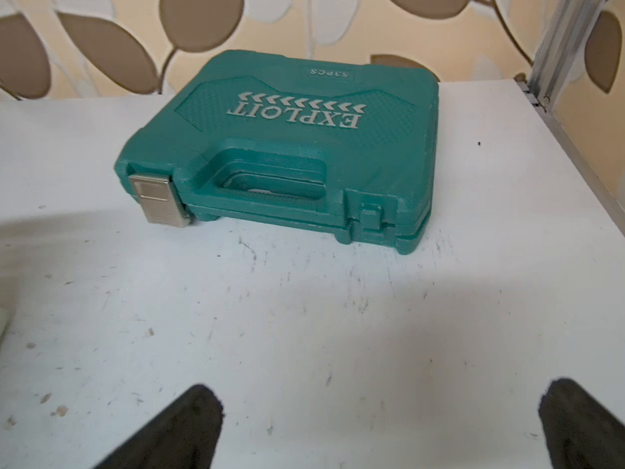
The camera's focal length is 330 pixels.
how far away is the green tool case at <283, 149> from the camera in this shot
Roughly is fine. Roughly 268mm
What's the distance to the spot at pixel <163, 201> from the camera position? Roughly is fine. Roughly 274mm
What's the depth of the spot at pixel <472, 3> in this frame? Roughly is fine. Roughly 349mm
Tell me how far into the scene the spot at pixel <516, 206> sits, measured from the camera. Roughly is fine. Roughly 277mm
Is the spot at pixel <207, 466> or is the spot at pixel <82, 423> the farther one from the camera? The spot at pixel <82, 423>
